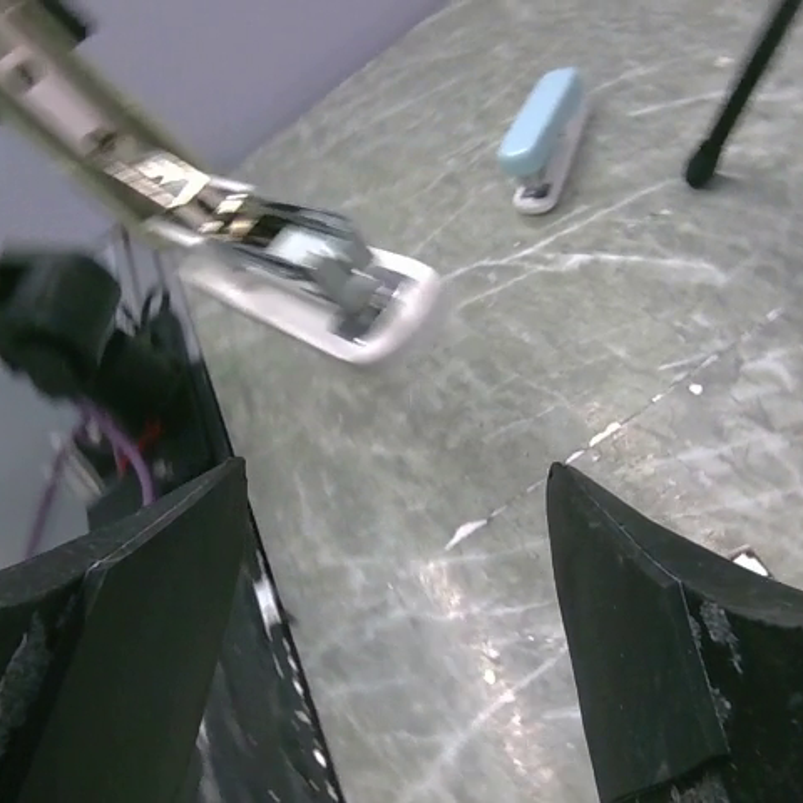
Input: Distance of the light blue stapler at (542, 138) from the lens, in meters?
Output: 0.415
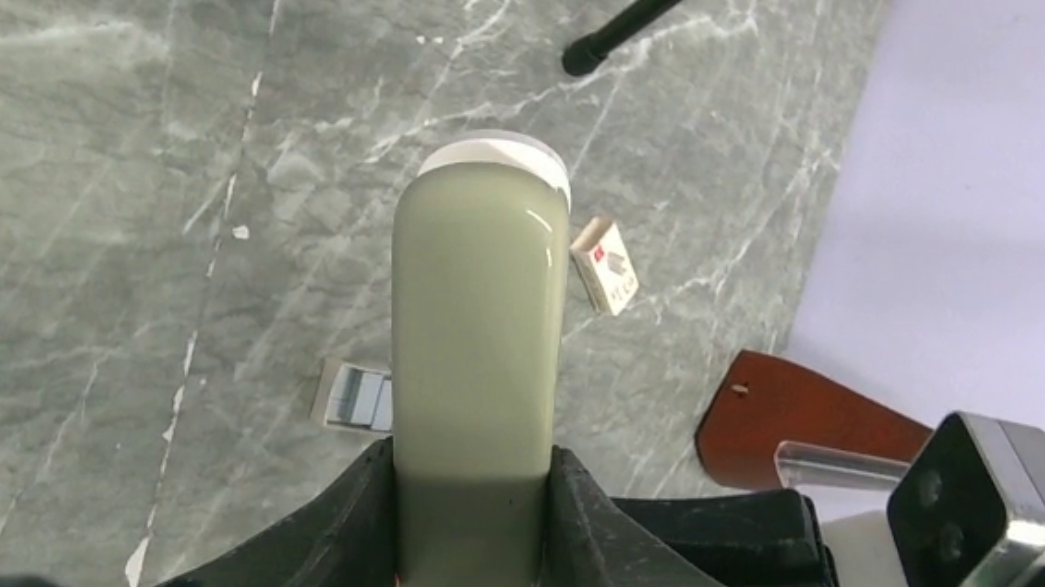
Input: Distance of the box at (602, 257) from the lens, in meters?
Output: 0.436
